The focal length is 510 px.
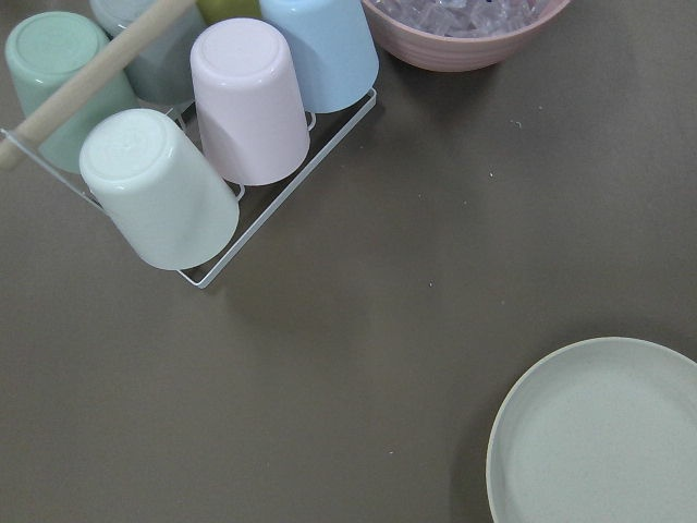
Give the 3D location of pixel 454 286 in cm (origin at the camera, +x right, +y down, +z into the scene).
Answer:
(8.6, 1.8, 41.5)

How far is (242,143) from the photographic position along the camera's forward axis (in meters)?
0.315

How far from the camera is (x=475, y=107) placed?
1.487 ft

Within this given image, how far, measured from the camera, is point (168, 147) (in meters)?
0.273

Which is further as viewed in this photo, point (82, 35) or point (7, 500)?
point (7, 500)

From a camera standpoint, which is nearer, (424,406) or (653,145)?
(424,406)

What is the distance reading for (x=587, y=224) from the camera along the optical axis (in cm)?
42.5

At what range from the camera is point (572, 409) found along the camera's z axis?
1.277 feet

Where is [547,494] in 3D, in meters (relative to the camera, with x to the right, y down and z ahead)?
(0.147, 0.170, 0.375)

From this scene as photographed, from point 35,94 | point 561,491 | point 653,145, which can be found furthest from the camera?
point 653,145

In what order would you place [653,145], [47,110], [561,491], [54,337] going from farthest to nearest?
[653,145] > [54,337] > [561,491] > [47,110]

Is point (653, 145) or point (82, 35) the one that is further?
point (653, 145)

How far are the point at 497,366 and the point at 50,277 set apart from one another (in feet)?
1.225

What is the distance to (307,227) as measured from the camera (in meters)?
0.429

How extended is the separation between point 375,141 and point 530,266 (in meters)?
0.171

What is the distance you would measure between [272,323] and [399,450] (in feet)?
0.457

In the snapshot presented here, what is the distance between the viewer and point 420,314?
0.410 meters

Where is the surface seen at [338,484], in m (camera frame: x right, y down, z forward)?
(-0.008, 0.165, 0.380)

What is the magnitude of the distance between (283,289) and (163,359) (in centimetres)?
11.0

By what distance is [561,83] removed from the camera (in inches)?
18.01

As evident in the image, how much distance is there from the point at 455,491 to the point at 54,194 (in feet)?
1.353

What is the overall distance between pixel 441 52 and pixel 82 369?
1.225 ft

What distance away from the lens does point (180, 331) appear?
0.410m
